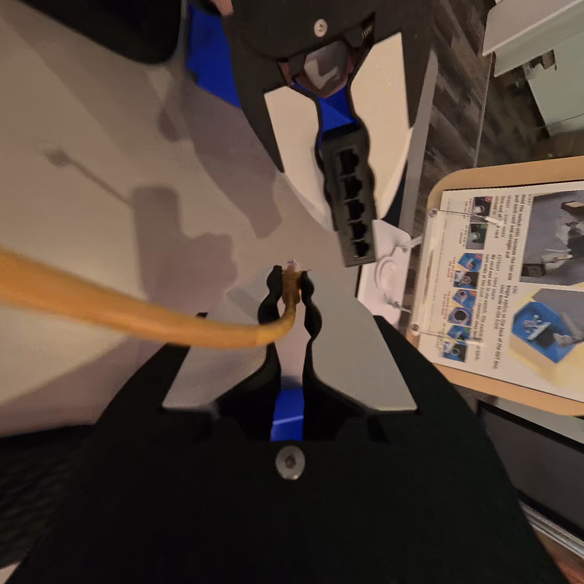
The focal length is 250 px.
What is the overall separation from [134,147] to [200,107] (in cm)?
10.2

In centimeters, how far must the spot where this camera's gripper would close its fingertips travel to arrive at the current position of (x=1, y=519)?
37.3

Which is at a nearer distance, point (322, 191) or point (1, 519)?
point (322, 191)

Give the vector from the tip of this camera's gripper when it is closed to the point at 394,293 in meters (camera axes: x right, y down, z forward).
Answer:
(0.246, 0.014, 0.447)

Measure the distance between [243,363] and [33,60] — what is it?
36.4cm

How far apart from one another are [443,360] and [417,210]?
186.2 centimetres

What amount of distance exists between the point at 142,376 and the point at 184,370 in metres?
0.011

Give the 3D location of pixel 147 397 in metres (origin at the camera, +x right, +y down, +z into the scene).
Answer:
(-0.037, 0.027, 0.064)

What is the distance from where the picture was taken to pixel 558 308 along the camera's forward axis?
1.076ft

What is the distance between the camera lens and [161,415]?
60 mm

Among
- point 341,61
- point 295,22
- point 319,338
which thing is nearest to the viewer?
point 319,338

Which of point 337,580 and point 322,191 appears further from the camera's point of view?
point 322,191

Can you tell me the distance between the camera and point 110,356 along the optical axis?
0.289m

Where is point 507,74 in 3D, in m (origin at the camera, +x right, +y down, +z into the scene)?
(2.304, -2.327, 2.620)

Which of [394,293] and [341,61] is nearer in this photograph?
[341,61]

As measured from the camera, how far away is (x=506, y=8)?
220.6 cm

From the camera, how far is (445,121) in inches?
81.26

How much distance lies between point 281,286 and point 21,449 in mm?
323

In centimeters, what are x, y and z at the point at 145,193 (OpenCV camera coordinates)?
(-17.4, -11.7, 29.1)

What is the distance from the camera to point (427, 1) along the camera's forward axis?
0.350ft

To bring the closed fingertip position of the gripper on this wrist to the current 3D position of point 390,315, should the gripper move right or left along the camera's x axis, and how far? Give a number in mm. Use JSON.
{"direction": "right", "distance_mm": 241}

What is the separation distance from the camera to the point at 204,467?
0.156 feet

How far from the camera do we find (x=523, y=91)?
3.019 meters

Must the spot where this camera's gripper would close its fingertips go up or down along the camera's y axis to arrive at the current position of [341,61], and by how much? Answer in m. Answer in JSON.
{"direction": "up", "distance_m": 0.118}

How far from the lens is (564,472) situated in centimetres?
60.5

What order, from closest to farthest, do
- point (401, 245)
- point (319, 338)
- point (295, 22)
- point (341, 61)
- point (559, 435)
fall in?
1. point (319, 338)
2. point (295, 22)
3. point (341, 61)
4. point (401, 245)
5. point (559, 435)

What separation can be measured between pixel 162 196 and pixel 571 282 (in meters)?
0.538
